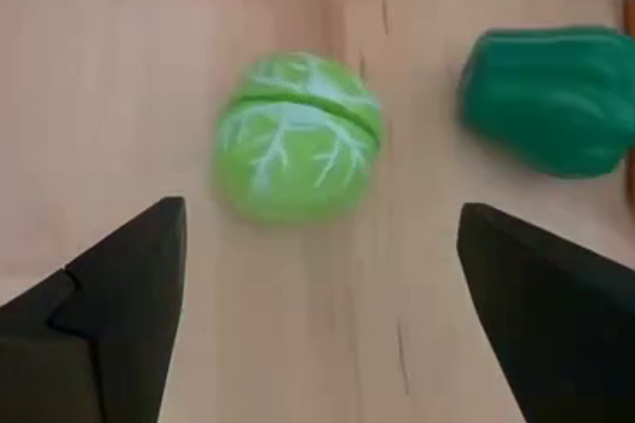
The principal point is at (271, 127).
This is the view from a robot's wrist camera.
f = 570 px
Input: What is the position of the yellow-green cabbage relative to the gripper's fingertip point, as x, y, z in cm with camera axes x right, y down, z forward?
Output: (-0.2, -1.7, 4.3)
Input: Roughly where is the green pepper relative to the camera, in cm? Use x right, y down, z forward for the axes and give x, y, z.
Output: (8.6, -1.0, 16.8)
